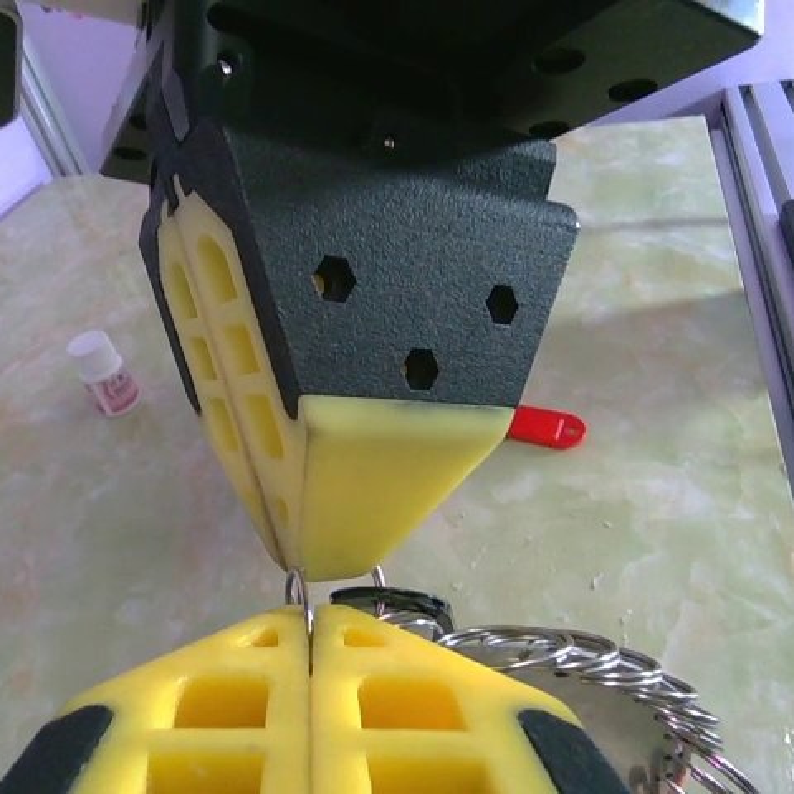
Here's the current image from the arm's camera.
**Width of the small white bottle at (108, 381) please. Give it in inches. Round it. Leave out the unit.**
1

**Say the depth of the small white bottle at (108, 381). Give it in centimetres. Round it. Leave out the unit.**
40

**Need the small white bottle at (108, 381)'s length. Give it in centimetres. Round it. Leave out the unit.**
5

